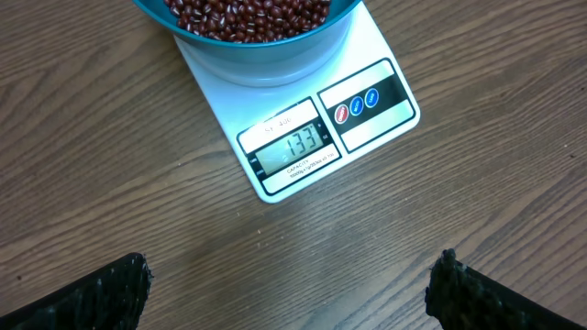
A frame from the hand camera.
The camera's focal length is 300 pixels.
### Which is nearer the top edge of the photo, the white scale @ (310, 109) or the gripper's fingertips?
The white scale @ (310, 109)

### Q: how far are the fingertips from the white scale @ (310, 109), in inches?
Roughly 6.4 in

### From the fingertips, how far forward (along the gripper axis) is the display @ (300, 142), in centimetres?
Roughly 15.1 cm

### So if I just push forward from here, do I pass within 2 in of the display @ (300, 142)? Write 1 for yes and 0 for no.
1

